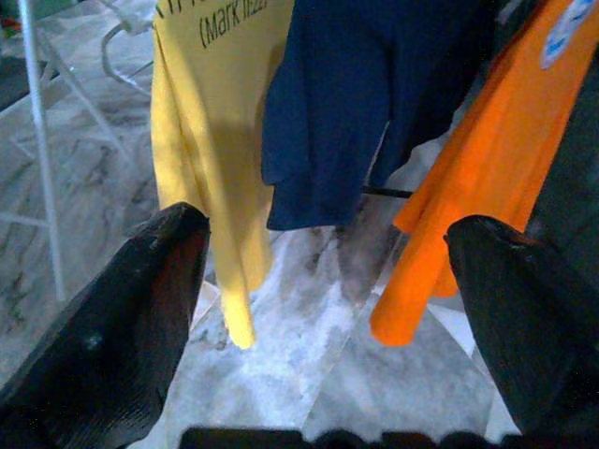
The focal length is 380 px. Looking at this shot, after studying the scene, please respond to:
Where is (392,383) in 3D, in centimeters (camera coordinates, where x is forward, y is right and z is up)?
(74.3, 18.5, -32.1)

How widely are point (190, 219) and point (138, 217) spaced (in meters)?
0.993

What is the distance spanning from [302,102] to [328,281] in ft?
1.986

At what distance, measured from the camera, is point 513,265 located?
0.074 meters

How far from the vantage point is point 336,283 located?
880 mm

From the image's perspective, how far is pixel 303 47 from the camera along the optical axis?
31.0 centimetres

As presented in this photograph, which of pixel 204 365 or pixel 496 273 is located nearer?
pixel 496 273

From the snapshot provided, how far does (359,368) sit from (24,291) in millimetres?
771

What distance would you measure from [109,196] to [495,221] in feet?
3.636

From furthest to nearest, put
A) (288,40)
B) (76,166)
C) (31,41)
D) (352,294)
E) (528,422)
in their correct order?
(76,166), (352,294), (31,41), (288,40), (528,422)

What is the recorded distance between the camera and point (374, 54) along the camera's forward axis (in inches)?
13.70

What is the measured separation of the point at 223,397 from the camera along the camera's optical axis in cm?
73.3

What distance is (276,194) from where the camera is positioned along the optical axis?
1.252 ft

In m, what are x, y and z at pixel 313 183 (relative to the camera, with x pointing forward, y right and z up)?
(0.402, 0.015, 0.039)

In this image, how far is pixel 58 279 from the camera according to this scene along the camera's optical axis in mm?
854

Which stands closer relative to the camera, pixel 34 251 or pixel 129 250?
pixel 129 250

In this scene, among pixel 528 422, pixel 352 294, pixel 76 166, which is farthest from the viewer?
pixel 76 166

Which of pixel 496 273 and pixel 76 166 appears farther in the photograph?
pixel 76 166

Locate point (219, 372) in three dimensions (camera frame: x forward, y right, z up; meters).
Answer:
(0.761, -0.159, -0.305)

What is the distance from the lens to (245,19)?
37.3 centimetres

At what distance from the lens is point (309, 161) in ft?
1.249

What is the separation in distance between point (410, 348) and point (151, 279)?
2.655 ft
